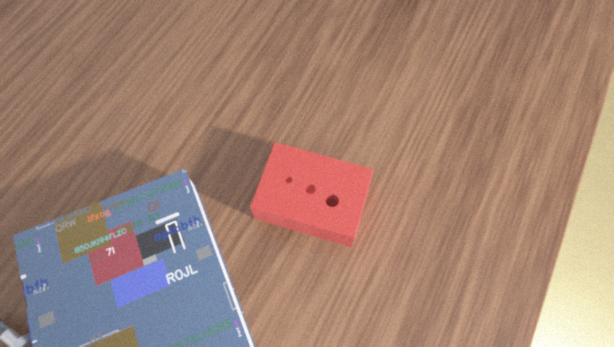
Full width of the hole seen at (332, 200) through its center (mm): 11
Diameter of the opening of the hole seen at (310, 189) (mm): 8
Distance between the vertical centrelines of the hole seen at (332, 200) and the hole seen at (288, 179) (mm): 38
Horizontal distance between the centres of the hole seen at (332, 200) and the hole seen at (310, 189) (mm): 19
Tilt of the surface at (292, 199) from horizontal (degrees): 0
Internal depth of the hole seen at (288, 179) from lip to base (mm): 3
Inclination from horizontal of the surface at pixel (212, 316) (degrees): 0
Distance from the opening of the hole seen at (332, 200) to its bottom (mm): 14
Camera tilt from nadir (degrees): 23
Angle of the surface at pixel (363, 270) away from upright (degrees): 90
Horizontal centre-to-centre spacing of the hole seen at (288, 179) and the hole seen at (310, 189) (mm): 19
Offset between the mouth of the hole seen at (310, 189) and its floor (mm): 4
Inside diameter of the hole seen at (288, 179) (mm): 6
